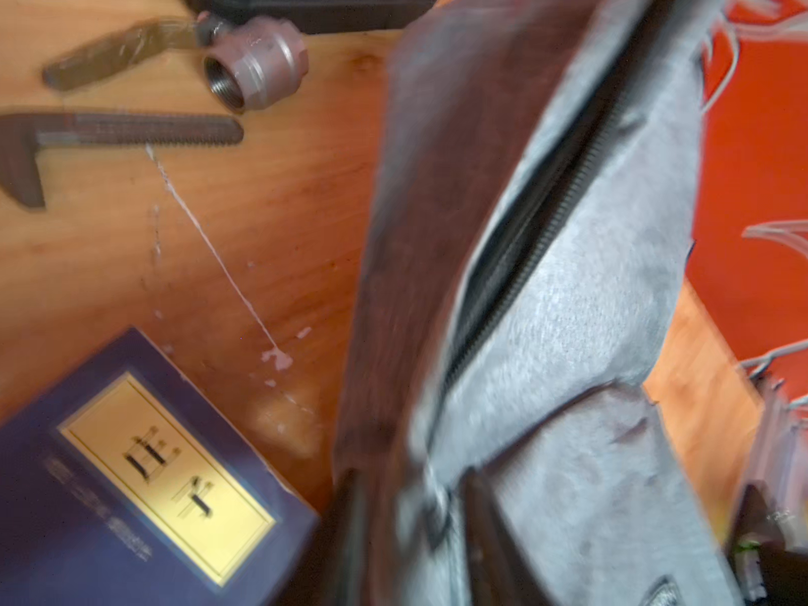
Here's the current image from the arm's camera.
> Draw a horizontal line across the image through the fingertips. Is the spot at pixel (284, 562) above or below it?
Below.
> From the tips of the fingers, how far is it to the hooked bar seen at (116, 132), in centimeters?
About 24.2 cm.
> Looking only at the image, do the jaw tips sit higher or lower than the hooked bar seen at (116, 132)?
Lower.
